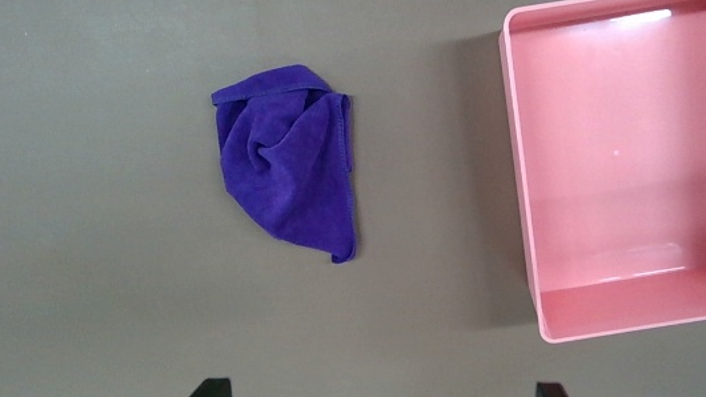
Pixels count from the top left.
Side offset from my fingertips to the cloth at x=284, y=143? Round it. 12 cm left.
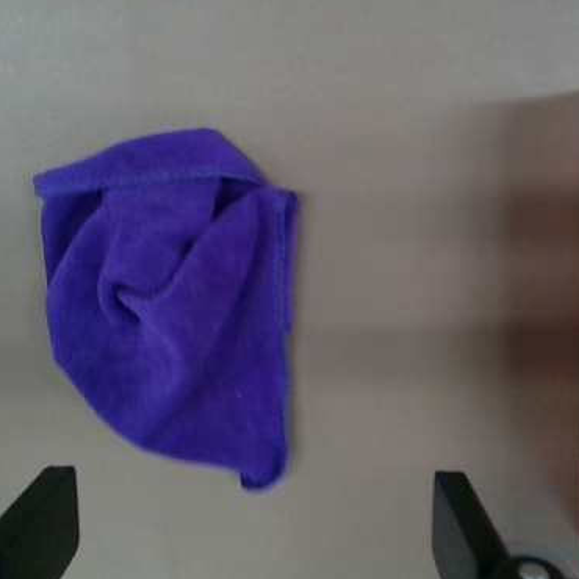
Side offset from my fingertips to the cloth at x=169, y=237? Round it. 6 cm left.
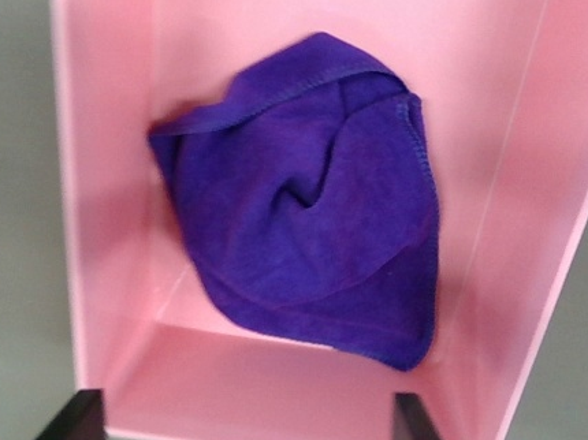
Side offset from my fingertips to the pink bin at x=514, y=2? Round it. 14 cm right.
